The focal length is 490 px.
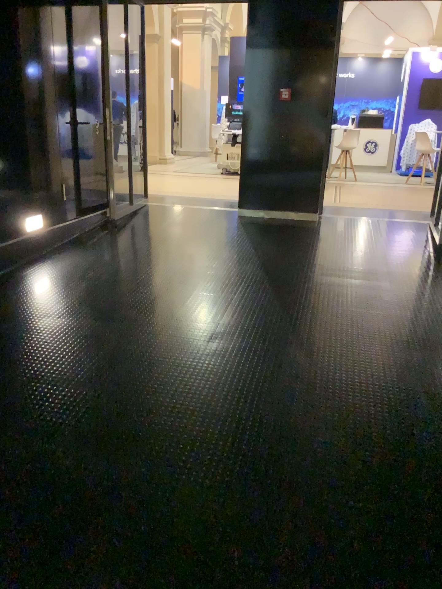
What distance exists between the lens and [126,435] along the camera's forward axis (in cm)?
226

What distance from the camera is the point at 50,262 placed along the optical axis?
4402 millimetres

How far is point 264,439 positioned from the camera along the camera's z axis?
7.40 ft

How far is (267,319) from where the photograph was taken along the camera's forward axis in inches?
134

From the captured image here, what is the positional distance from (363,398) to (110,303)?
6.31 feet

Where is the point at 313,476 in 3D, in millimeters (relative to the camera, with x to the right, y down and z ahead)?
(386, 781, 2035)

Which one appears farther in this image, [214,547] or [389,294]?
[389,294]

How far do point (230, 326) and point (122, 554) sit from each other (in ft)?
5.93

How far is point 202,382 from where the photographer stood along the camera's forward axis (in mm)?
2686

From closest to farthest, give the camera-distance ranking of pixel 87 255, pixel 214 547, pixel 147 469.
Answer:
pixel 214 547 < pixel 147 469 < pixel 87 255

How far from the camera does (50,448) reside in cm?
214

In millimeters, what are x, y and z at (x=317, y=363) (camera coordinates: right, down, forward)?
(572, 443, 2877)

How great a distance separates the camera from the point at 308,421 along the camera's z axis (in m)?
2.38

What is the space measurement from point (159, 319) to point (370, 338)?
1.41 m

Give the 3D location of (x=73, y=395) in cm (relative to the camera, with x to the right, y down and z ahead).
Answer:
(-76, 56, 253)

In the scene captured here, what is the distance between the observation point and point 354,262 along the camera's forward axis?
4520mm

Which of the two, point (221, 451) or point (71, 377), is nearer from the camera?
point (221, 451)

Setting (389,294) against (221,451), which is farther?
(389,294)

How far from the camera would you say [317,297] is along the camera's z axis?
3768 millimetres

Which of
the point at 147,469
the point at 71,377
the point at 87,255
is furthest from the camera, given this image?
the point at 87,255

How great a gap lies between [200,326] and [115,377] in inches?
30.5

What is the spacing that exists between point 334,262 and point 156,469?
2959 millimetres

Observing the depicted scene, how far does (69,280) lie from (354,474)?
2.78m
